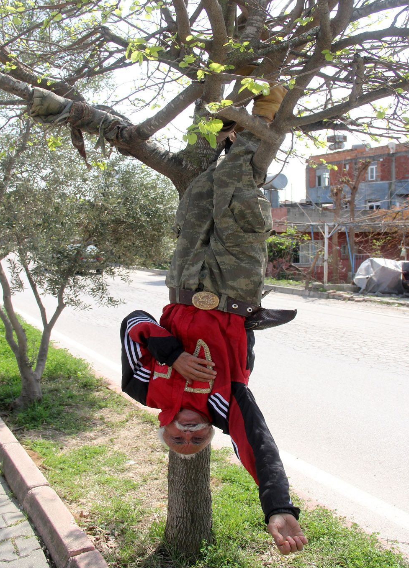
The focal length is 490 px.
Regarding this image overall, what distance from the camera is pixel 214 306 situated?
99.4 inches

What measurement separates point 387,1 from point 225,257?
1.90m

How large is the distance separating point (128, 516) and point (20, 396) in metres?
2.67

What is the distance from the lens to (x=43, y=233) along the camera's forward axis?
17.3 feet

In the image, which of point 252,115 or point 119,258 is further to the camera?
point 119,258

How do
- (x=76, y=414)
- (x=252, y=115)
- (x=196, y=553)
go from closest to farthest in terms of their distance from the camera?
(x=252, y=115) < (x=196, y=553) < (x=76, y=414)

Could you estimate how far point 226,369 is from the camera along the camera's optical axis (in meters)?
2.41

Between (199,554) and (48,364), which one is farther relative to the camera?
(48,364)

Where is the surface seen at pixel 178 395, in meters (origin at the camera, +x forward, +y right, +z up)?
(2.40, -0.13, -0.55)

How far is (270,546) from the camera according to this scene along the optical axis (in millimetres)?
3140

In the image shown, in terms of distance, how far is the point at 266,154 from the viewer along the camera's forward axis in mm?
2442

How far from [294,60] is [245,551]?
11.0 ft

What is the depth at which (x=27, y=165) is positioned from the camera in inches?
209

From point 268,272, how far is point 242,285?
21.8 meters

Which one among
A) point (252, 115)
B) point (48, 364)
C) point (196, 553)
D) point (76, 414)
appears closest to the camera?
point (252, 115)

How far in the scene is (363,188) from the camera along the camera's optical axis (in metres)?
30.7

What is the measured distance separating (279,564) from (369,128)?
309cm

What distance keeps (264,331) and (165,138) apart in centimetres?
663

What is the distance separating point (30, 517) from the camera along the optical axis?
3.45m

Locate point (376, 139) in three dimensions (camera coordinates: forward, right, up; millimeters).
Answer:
(3721, 1303, 1101)

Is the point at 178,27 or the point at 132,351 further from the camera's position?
the point at 178,27

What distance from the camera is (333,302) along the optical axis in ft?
52.8

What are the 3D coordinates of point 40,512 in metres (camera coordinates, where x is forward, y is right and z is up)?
(3.33, -1.11, -1.55)
